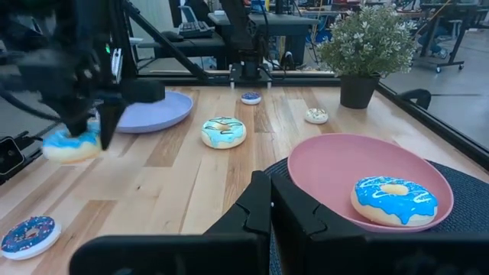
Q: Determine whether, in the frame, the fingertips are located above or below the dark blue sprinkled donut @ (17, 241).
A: In the frame, the fingertips are above the dark blue sprinkled donut @ (17, 241).
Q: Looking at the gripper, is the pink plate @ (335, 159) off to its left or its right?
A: Looks like right.
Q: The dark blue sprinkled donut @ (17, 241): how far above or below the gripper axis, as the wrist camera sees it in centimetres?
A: Shift 12.5 cm down to line up.
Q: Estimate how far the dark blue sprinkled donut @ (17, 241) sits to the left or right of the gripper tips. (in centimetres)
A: Something like 23.6 cm to the left.
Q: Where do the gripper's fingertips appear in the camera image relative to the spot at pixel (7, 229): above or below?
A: The gripper's fingertips appear above the spot at pixel (7, 229) in the camera image.
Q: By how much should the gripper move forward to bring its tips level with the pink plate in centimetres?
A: Approximately 24.8 cm.
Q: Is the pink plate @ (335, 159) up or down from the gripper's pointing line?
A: You'd move down.
